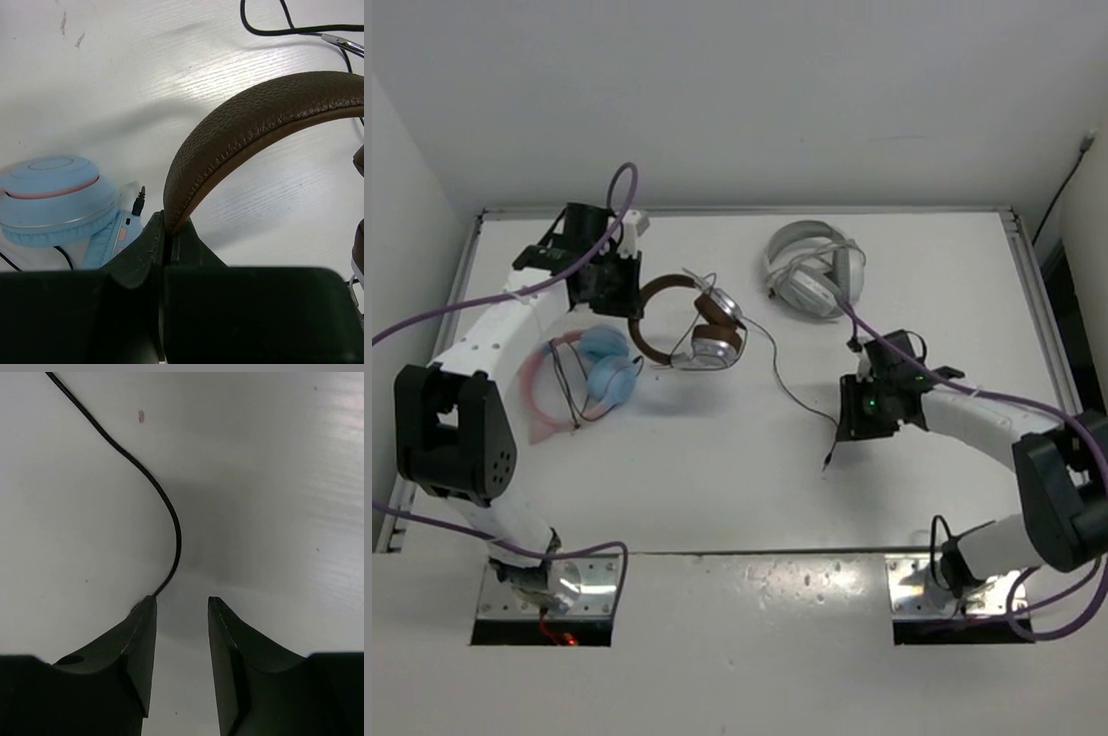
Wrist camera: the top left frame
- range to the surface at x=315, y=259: 35.1 centimeters
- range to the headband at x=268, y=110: 10.0 centimeters
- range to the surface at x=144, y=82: 26.8 centimeters
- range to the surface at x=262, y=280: 3.3 centimeters
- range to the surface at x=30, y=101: 25.4 centimeters
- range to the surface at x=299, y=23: 28.1 centimeters
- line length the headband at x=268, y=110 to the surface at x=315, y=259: 30.5 centimeters
